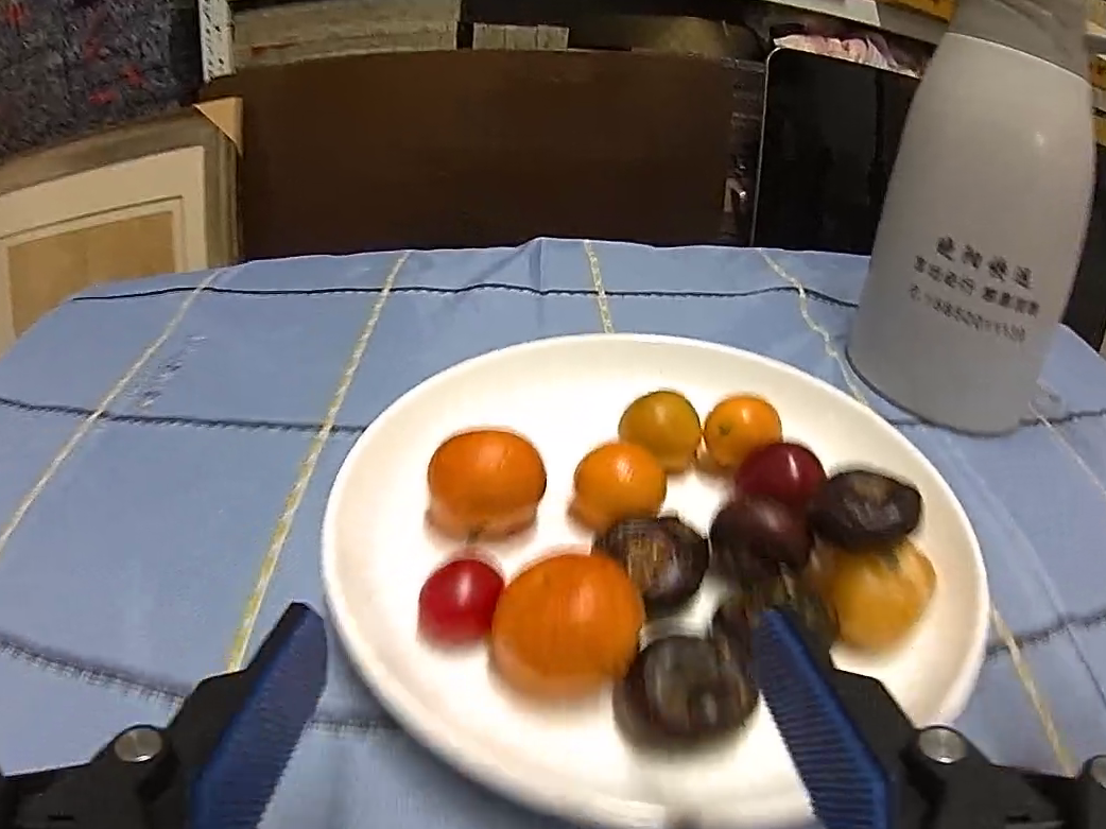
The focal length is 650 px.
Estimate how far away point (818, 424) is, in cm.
30.5
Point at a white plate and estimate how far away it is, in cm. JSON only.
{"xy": [563, 394], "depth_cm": 32.6}
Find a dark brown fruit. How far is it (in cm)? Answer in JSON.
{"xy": [864, 508], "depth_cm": 20.4}
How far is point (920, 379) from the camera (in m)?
0.350
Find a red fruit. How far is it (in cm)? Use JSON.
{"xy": [456, 600], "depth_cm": 20.5}
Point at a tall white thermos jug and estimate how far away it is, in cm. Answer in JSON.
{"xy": [987, 203], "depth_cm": 27.8}
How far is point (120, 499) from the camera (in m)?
0.276
